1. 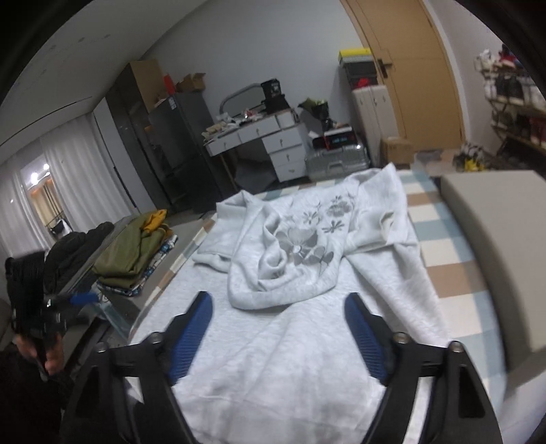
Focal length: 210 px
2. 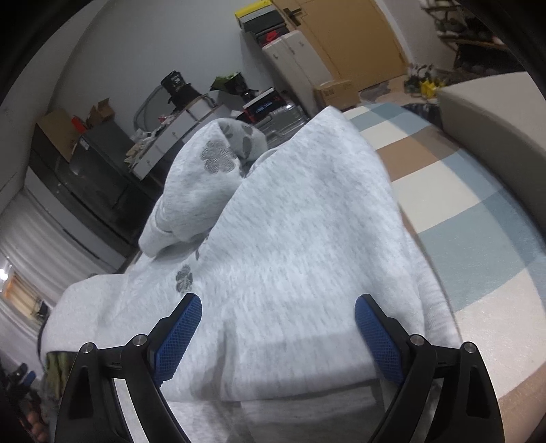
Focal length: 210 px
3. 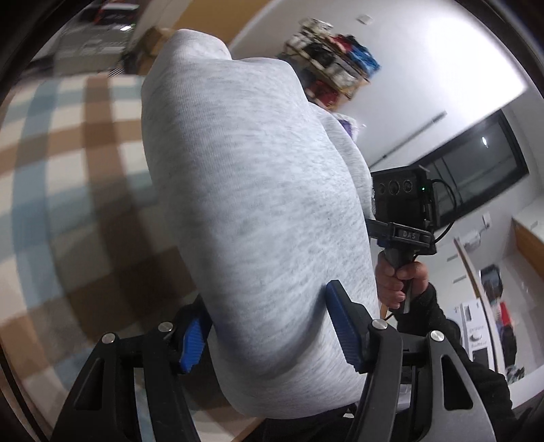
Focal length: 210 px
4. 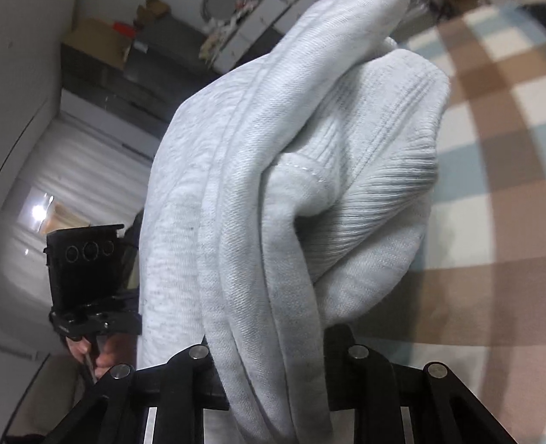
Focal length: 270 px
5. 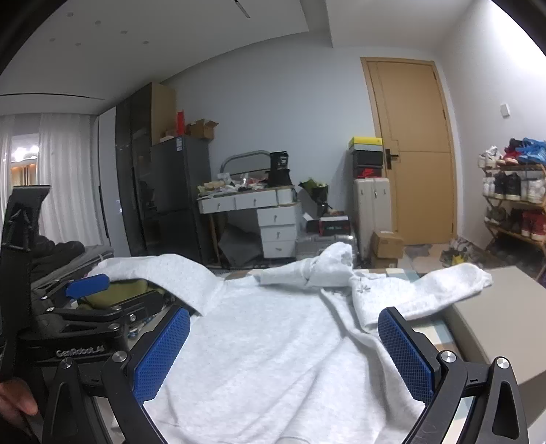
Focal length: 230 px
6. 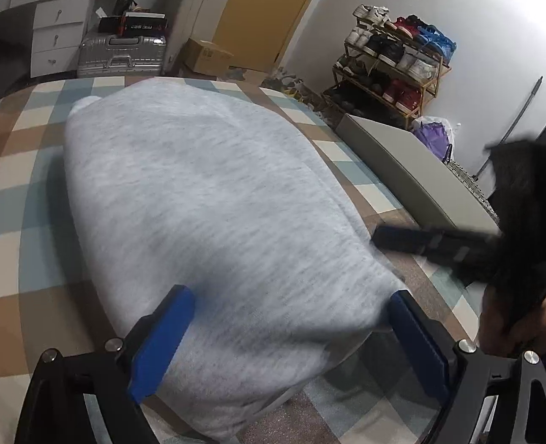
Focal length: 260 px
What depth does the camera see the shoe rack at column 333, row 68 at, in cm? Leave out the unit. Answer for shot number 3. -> 99.0
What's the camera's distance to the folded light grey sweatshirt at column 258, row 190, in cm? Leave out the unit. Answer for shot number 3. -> 10.3
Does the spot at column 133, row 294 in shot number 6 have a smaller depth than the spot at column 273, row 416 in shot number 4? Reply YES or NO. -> NO
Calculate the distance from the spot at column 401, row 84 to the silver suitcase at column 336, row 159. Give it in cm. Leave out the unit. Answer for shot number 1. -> 119.9
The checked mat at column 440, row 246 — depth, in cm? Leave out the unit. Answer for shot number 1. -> 26.9
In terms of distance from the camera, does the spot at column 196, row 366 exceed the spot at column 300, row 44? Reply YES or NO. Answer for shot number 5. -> NO
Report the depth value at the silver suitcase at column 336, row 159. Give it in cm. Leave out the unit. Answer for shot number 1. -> 143.1
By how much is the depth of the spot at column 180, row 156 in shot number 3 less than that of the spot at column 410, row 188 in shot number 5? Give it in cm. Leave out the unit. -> 192.8
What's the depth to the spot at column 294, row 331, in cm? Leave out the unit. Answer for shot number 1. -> 22.6
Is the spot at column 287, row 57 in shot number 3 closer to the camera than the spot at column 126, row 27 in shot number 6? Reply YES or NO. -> NO
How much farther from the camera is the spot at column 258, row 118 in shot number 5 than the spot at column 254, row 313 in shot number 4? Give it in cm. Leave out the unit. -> 229.9
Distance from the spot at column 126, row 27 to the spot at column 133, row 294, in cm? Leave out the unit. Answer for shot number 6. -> 143.8
